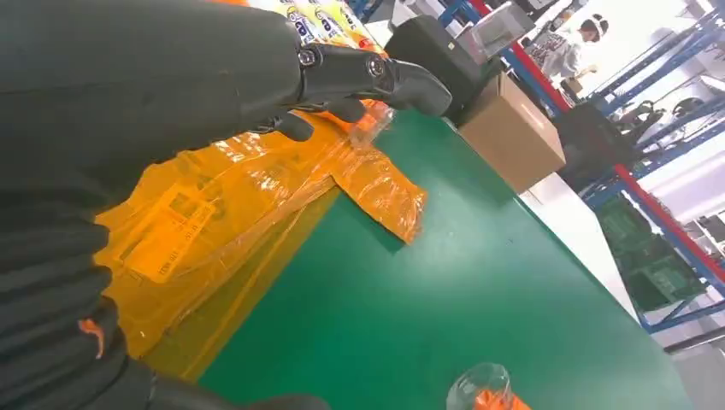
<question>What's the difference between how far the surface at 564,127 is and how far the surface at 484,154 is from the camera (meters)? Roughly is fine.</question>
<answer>About 0.95 m.</answer>
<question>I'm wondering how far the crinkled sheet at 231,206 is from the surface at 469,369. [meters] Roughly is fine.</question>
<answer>About 0.29 m.</answer>
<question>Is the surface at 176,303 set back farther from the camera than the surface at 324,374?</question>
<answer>No.</answer>
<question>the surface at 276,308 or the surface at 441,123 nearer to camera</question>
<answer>The surface at 276,308.</answer>
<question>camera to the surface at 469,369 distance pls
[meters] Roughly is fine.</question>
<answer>About 0.39 m.</answer>
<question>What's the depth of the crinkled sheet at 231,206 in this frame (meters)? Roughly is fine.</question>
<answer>About 0.31 m.</answer>
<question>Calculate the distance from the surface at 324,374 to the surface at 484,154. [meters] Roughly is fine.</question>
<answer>About 0.69 m.</answer>
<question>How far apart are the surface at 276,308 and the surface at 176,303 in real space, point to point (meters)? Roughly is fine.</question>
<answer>About 0.07 m.</answer>
